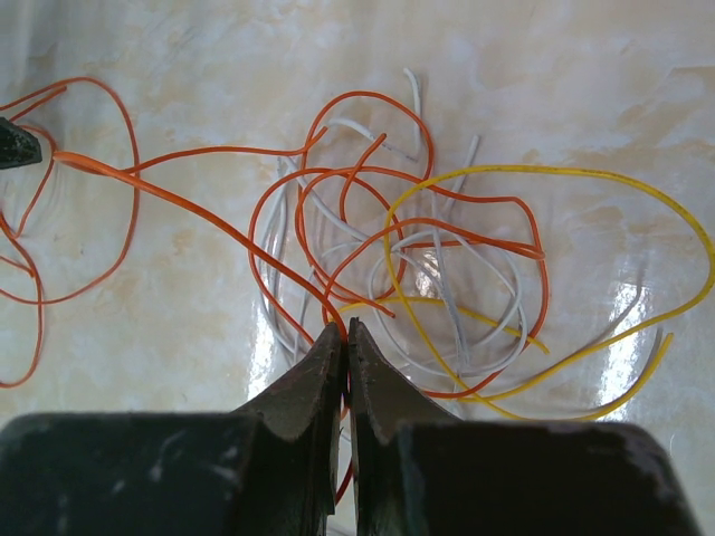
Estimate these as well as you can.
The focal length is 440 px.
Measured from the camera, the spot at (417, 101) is 7 in away.
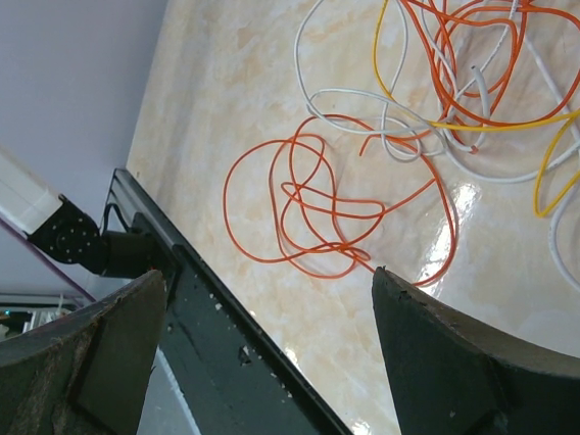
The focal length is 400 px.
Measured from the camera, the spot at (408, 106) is 10 in away.
